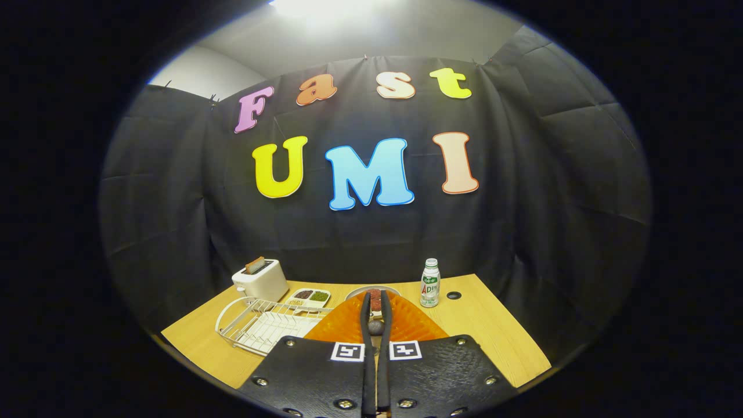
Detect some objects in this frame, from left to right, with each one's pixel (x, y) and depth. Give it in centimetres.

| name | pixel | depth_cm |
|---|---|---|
| white wire dish rack | [258, 328] | 41.4 |
| yellow letter U | [266, 183] | 77.1 |
| white toaster | [269, 283] | 58.4 |
| white divided food tray | [299, 304] | 58.8 |
| orange letter A | [321, 86] | 70.8 |
| blue letter M | [386, 166] | 72.6 |
| white plastic bottle | [430, 276] | 51.6 |
| pink letter I | [460, 180] | 70.9 |

